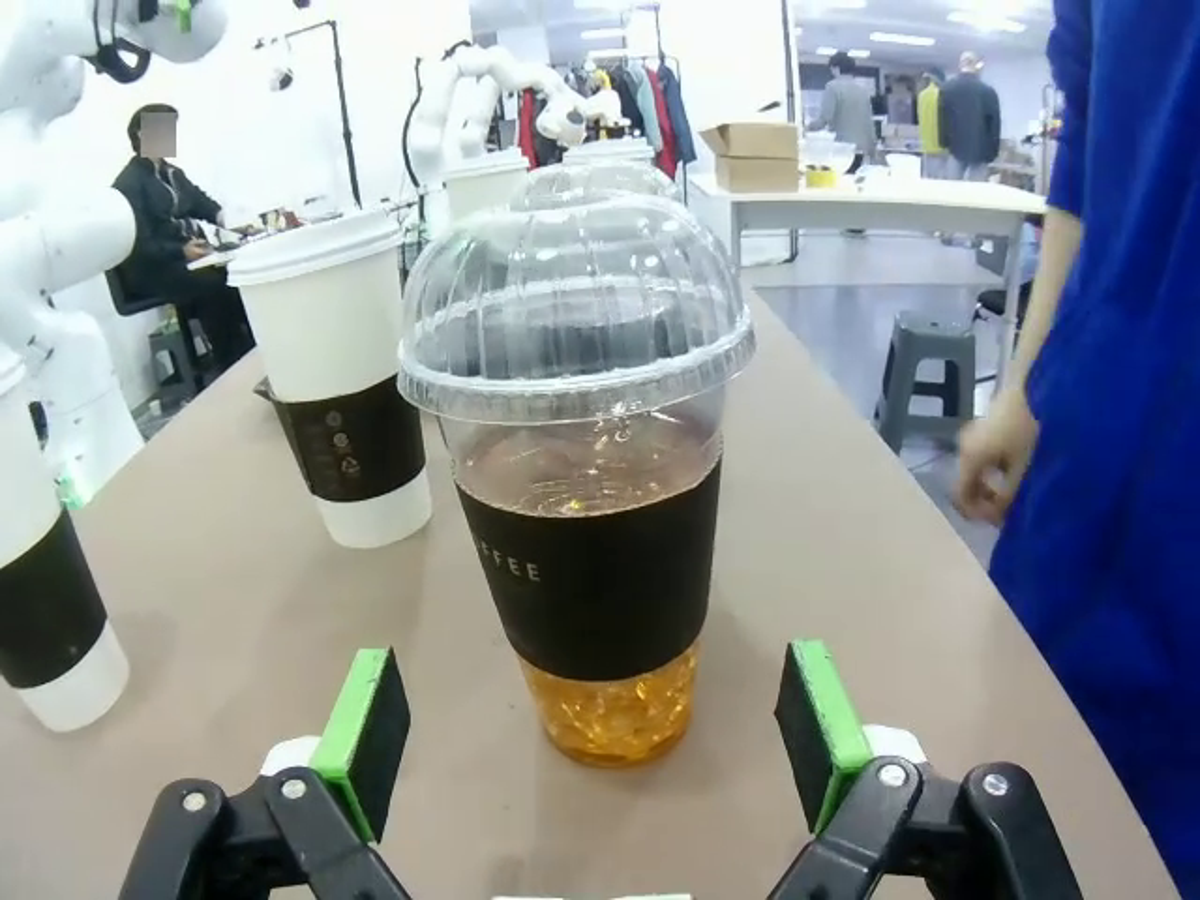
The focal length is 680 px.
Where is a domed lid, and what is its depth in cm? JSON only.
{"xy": [597, 308], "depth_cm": 14.2}
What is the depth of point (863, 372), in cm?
276.5
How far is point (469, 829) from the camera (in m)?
0.20
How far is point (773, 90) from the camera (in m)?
4.30
